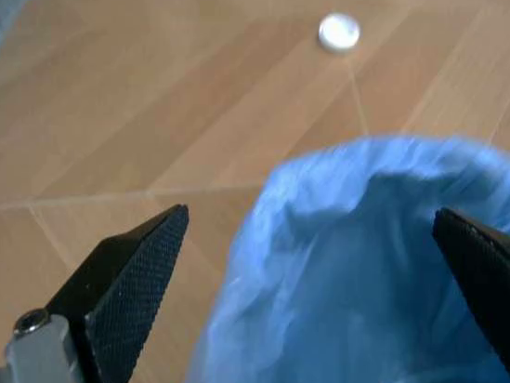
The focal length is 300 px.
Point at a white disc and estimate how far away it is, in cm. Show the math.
Location: (338, 31)
Edge pixels: (319, 30), (359, 35)
Span in the image = √((359 - 319)² + (35 - 30)²) = 40 px
Physical span ≈ 10.1 cm
Depth = focal length · physical span / span in the image = 300 · 10.1 / 40 = 75.8 cm
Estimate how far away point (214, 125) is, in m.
0.597
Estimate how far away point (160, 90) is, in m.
0.641
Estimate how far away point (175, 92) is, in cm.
64.0
